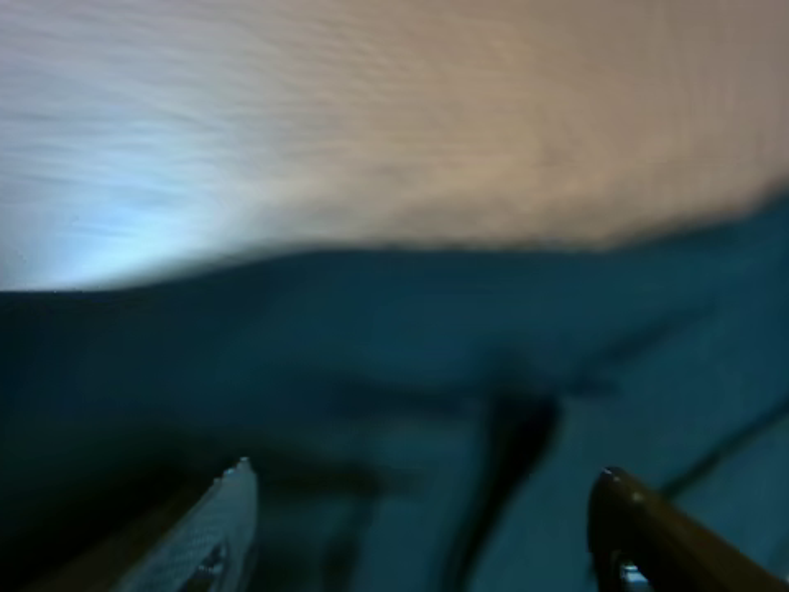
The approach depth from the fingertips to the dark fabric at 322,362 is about 6.9 cm.
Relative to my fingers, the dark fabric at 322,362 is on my left.
